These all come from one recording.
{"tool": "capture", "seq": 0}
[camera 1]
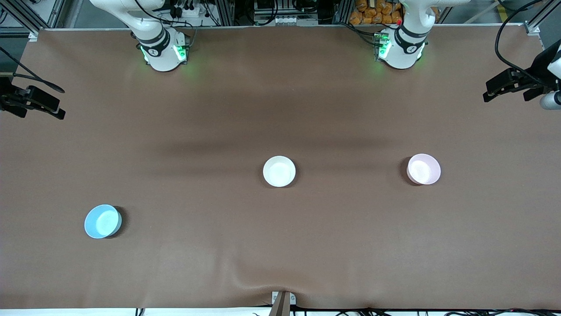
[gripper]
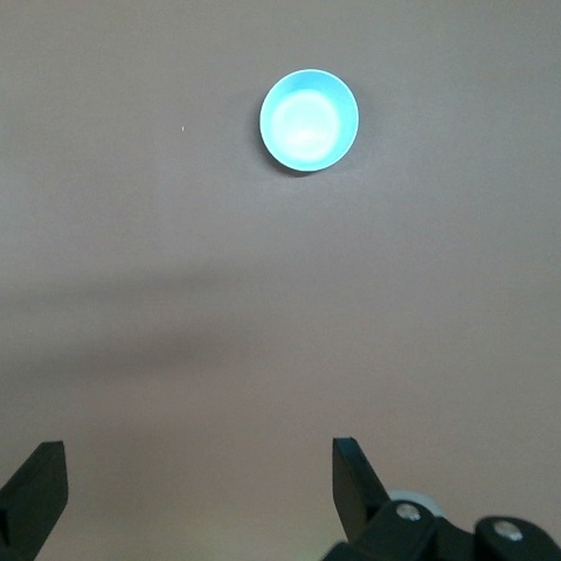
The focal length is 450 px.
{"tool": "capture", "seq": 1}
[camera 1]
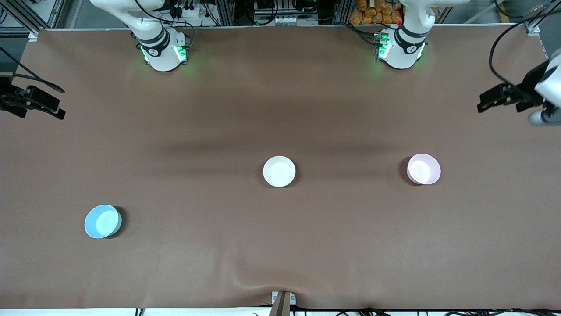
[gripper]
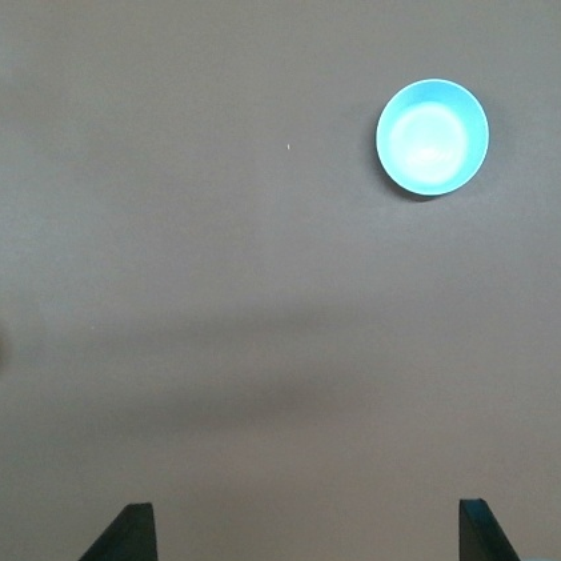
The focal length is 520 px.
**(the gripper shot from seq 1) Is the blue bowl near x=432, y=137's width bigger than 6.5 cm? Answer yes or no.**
Yes.

